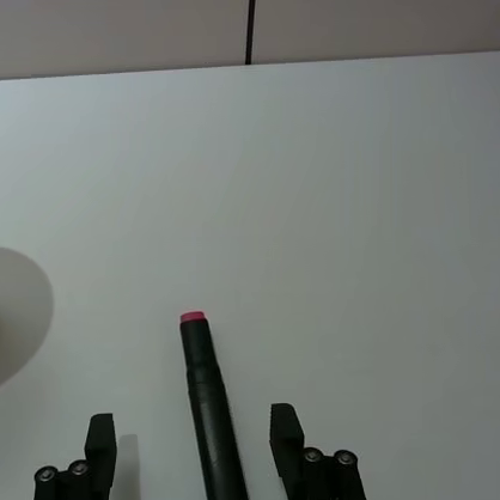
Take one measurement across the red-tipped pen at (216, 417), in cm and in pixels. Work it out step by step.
True size ~ 1.6 cm
Edge pixels: (194, 422), (230, 415)
Apparent size = sqrt((230 - 194)**2 + (422 - 415)**2) = 37 px
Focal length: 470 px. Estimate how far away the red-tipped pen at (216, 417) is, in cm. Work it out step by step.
Distance = focal length * true size / apparent size = 470 * 1.6 / 37 = 20.3 cm
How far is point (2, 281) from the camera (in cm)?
25.7
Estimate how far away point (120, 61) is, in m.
0.358
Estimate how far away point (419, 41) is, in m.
0.345
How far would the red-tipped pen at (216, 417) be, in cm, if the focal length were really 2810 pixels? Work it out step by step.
Distance = focal length * true size / apparent size = 2810 * 1.6 / 37 = 121.5 cm
